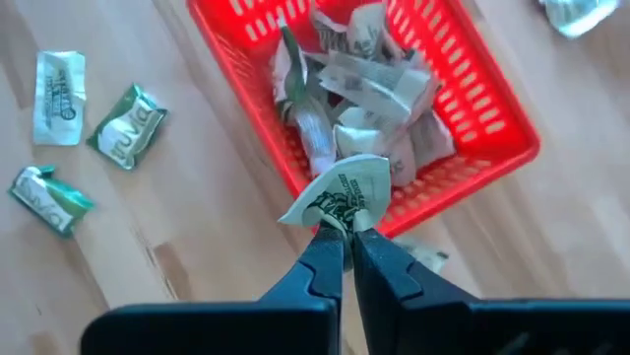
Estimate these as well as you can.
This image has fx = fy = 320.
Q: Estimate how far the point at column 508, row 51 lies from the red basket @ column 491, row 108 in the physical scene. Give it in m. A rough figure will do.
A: Roughly 0.07 metres.
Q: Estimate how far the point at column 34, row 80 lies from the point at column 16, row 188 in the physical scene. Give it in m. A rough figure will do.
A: Roughly 0.07 metres.
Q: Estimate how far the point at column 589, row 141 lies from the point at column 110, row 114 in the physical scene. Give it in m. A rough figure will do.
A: Roughly 0.31 metres.
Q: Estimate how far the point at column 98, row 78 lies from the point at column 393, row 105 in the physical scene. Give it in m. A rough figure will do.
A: Roughly 0.19 metres.
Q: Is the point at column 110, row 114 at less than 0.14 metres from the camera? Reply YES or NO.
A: NO.
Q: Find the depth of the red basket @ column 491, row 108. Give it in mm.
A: Roughly 161 millimetres.
